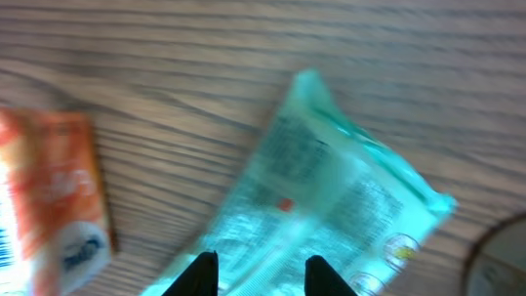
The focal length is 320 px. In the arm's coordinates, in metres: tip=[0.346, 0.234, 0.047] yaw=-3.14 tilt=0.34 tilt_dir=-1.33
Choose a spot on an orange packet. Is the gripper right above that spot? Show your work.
Orange packet: pixel (31, 219)
Spot straight below the gripper: (272, 229)
Gap right in the image ≈ -0.086 m
Gap up in the image ≈ 0.009 m
Image right, in the arm's axes = (cos(yaw), sin(yaw)) = (cos(-3.14), sin(-3.14)) = (-1.000, -0.002)
Image up, in the arm's axes = (-sin(yaw), cos(yaw)) = (0.002, -1.000)
Move = gap right × image right + gap up × image up = -0.086 × (-1.000, -0.002) + 0.009 × (0.002, -1.000) = (0.086, -0.009) m
Target = tip + move = (0.346, 0.234) + (0.086, -0.009) = (0.432, 0.225) m
Distance to move = √(0.086² + (-0.009)²) = 0.086 m
Lined up (within 0.02 m)? 0.086 ≥ 0.02, so no
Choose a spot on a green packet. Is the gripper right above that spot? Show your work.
Green packet: pixel (329, 198)
Spot straight below the gripper: (272, 229)
Gap right in the image ≈ 0.023 m
Gap up in the image ≈ 0.015 m
Image right, in the arm's axes = (cos(yaw), sin(yaw)) = (cos(-3.14), sin(-3.14)) = (-1.000, -0.002)
Image up, in the arm's axes = (-sin(yaw), cos(yaw)) = (0.002, -1.000)
Move = gap right × image right + gap up × image up = 0.023 × (-1.000, -0.002) + 0.015 × (0.002, -1.000) = (-0.023, -0.015) m
Target = tip + move = (0.346, 0.234) + (-0.023, -0.015) = (0.323, 0.219) m
Distance to move = √((-0.023)² + (-0.015)²) = 0.027 m
Lined up (within 0.02 m)? 0.027 ≥ 0.02, so no
